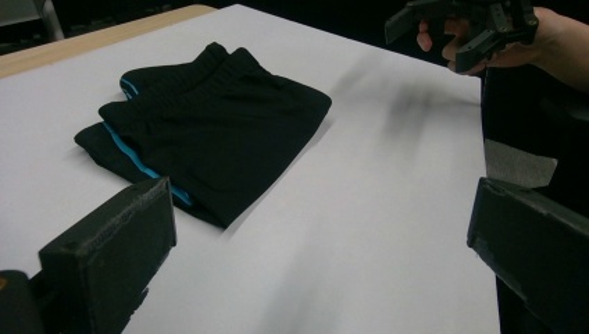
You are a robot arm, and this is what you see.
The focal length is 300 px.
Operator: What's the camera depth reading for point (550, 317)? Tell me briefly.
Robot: Point (550, 317) has a depth from the camera of 0.063 metres.
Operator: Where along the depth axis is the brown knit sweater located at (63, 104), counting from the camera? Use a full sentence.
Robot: I can't answer that: there isn't a brown knit sweater in the photo.
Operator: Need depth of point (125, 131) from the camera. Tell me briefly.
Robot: The image puts point (125, 131) at a depth of 0.255 metres.
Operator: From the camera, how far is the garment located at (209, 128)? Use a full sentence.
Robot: The camera is separated from the garment located at (209, 128) by 0.289 metres.
